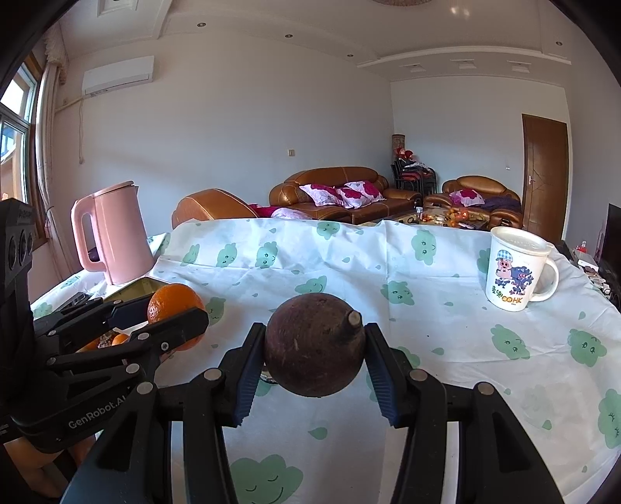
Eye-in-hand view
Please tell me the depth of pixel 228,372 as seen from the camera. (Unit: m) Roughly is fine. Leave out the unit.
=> 0.08
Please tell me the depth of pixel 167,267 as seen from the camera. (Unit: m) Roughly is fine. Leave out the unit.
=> 0.44
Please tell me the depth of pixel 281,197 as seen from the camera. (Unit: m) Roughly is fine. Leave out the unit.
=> 2.60
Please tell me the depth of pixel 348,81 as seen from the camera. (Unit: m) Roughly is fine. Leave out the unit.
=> 3.00
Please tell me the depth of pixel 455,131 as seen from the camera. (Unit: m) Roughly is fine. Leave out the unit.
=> 3.11
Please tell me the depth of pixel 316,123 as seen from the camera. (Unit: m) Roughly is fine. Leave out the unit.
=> 2.90
